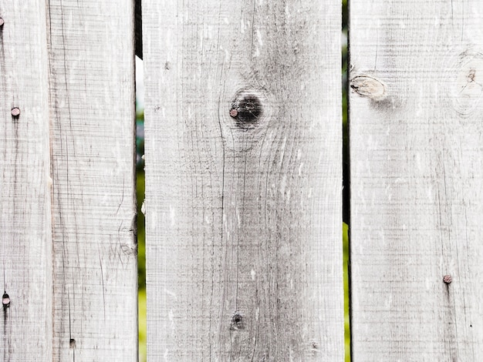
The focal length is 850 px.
Question: Tell me how wide the small oval knot at (246, 108) is. No need to be exact. Spell it out.
Answer: one inch

Question: camera to the small oval knot at (246, 108) distance pls
No need to be exact. Spell it out.
Answer: twenty-five inches

